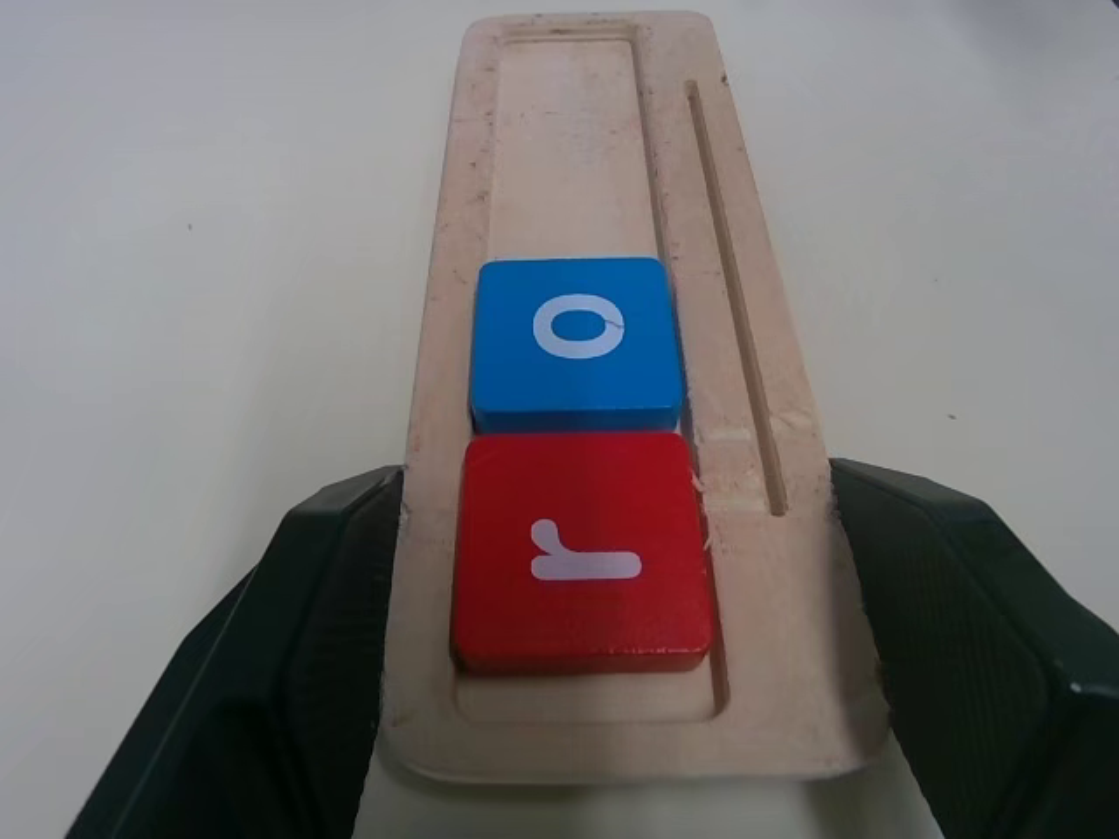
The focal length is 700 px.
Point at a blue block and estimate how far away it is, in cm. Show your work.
Position in the image: (577, 350)
Opposite edges: (475, 347), (678, 342)
Apparent span = √((678 − 475)² + (347 − 342)²) = 203 px
Actual span ≈ 3.2 cm
Depth = focal length × actual span / apparent span = 700 × 3.2 / 203 = 11.0 cm
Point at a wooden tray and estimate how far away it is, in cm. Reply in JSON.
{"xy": [597, 135], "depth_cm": 15.0}
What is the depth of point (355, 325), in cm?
13.4
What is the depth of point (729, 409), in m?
0.109
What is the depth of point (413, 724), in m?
0.083
